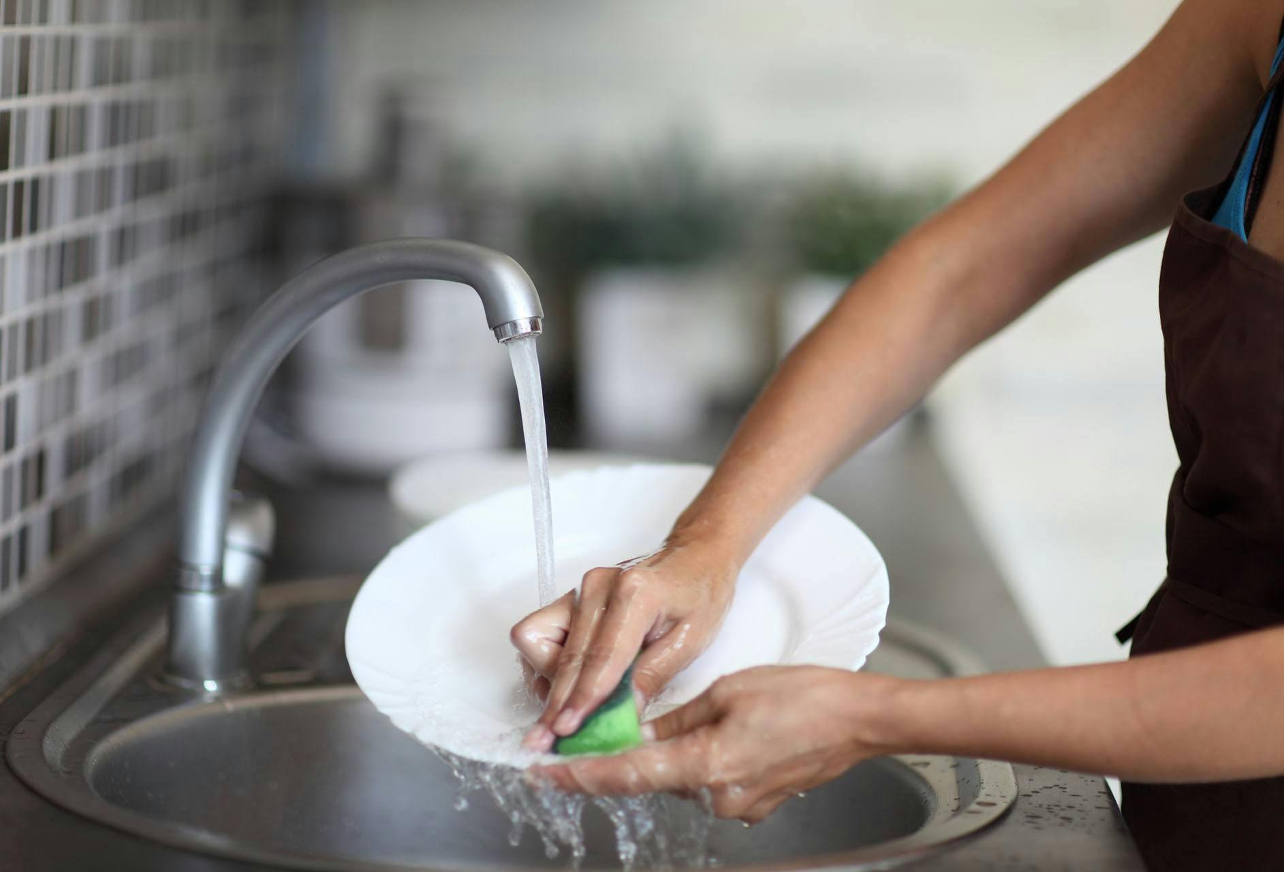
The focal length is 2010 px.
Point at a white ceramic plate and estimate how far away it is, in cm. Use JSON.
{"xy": [593, 523], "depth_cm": 106.2}
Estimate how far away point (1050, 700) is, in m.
0.805
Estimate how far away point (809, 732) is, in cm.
81.8
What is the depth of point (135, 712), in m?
1.030
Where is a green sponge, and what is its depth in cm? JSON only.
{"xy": [607, 725], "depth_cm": 84.1}
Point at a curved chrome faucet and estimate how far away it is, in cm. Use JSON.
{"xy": [233, 413], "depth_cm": 101.1}
